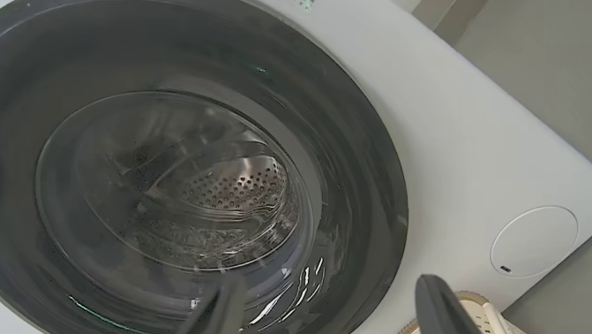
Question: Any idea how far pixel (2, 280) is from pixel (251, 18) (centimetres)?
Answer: 37.9

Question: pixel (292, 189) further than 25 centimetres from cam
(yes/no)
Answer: Yes

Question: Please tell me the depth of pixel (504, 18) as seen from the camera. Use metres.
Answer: 0.989

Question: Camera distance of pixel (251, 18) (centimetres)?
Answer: 32.8

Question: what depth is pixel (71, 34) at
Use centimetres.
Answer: 33.7

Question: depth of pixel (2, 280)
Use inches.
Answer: 18.0

